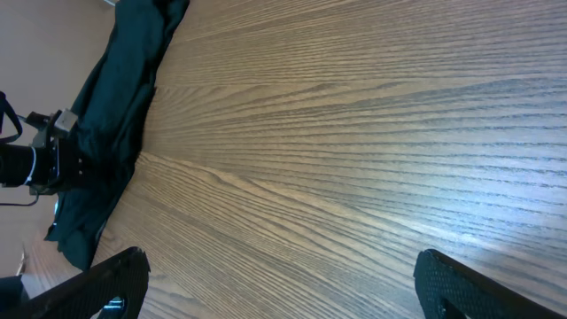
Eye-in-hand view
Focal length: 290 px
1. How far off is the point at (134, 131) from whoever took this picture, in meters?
Approx. 0.529 metres.
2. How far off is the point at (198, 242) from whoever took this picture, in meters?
Approx. 0.379 metres.
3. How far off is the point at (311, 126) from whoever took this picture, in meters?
Approx. 0.311 metres.
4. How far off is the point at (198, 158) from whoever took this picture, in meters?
Approx. 0.418 metres.
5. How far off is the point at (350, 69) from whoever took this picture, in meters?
Approx. 0.297 metres.
